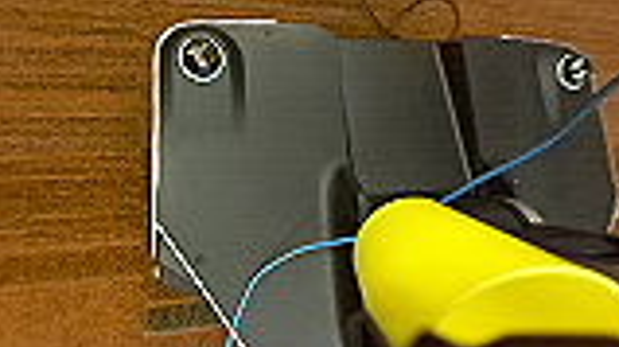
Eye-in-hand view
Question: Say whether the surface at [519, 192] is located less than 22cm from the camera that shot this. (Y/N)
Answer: N

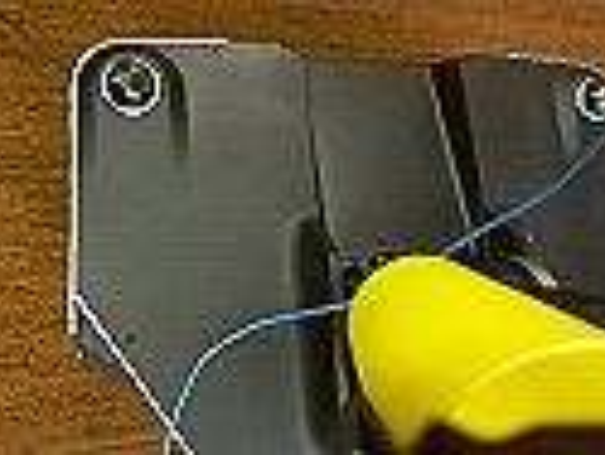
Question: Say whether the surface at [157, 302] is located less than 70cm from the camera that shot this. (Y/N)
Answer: Y

